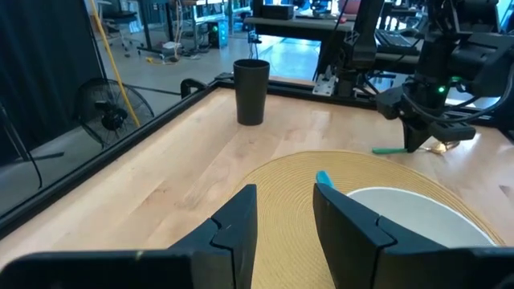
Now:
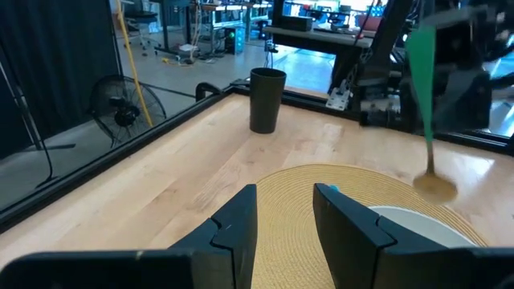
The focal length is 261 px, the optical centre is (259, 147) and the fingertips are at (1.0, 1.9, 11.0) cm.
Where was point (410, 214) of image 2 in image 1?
[402, 194]
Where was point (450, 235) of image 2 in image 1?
[441, 211]
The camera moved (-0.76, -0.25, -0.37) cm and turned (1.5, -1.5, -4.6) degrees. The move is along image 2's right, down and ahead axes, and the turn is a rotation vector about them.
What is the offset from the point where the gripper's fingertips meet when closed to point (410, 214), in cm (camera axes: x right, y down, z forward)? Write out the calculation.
In image 1: (402, 194)
Lens distortion: small
With the camera's turn undone = (402, 194) rotated by (-1.5, 1.5, 4.6) degrees = (407, 214)
Disparity in x = 407 - 410 = -3 px, too small to triangulate
Estimated depth: about 29.0 cm
Right of the camera: about 17.0 cm
Down from the camera: about 7.6 cm
Offset = (right, down, depth) - fingertips = (17.0, 7.6, 29.0) - (1.0, 1.9, 11.0) = (16.0, 5.7, 18.0) cm
Would the fingertips close on that exact spot? no
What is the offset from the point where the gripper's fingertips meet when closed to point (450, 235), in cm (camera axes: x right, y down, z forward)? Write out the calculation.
In image 1: (441, 211)
Lens distortion: small
With the camera's turn undone = (441, 211) rotated by (-1.5, 1.5, 4.6) degrees = (447, 235)
Disparity in x = 447 - 450 = -3 px, too small to triangulate
Estimated depth: about 27.1 cm
Right of the camera: about 20.1 cm
Down from the camera: about 9.3 cm
Offset = (right, down, depth) - fingertips = (20.1, 9.3, 27.1) - (1.0, 1.9, 11.0) = (19.1, 7.4, 16.1) cm
Would the fingertips close on that exact spot? no
